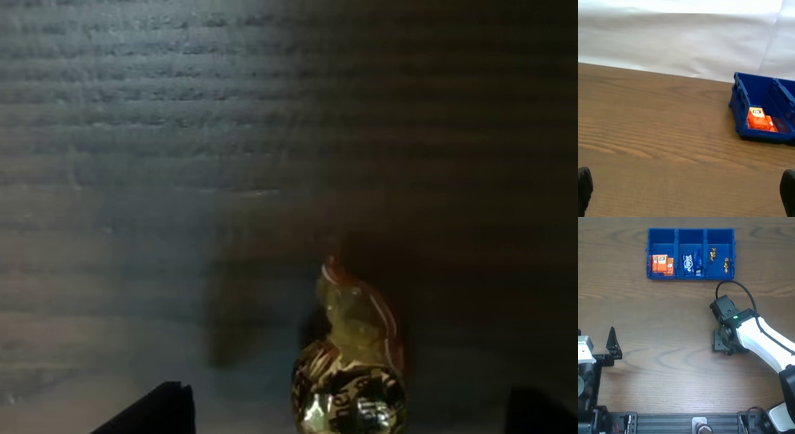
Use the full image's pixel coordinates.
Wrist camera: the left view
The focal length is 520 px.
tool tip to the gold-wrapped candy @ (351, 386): 9mm.
